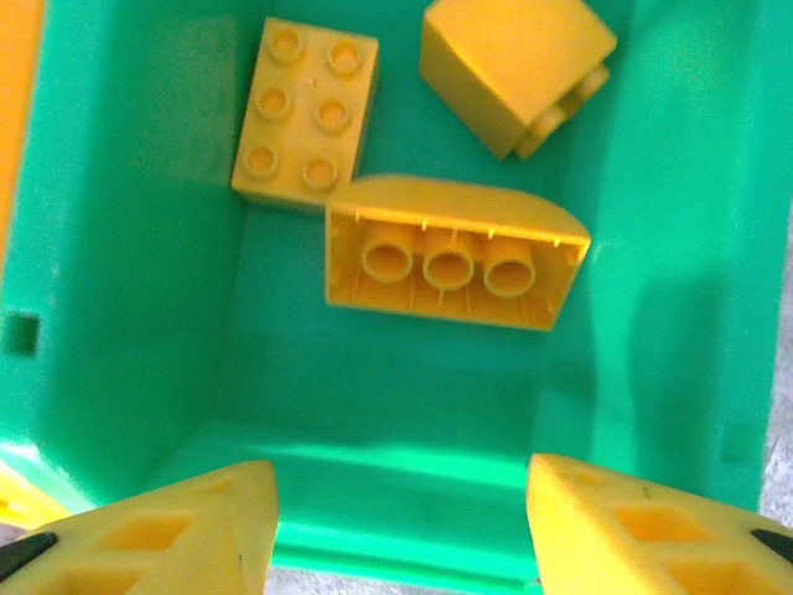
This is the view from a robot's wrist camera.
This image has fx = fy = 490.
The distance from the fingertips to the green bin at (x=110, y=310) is 65 mm.
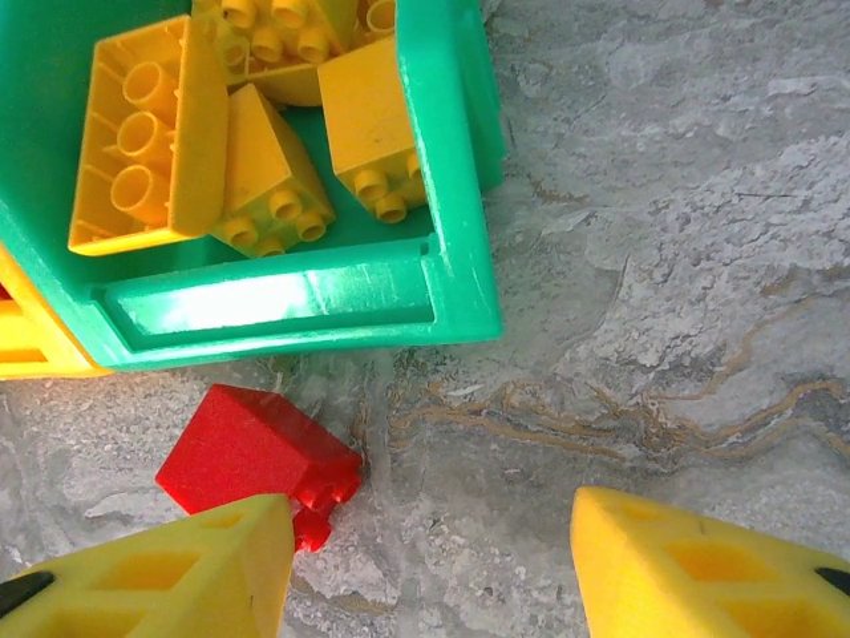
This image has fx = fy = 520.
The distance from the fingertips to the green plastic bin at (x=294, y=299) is 65 mm.
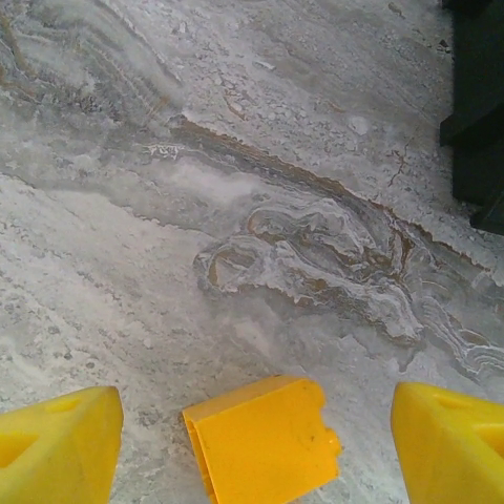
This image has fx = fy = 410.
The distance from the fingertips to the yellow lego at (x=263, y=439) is 41 mm.
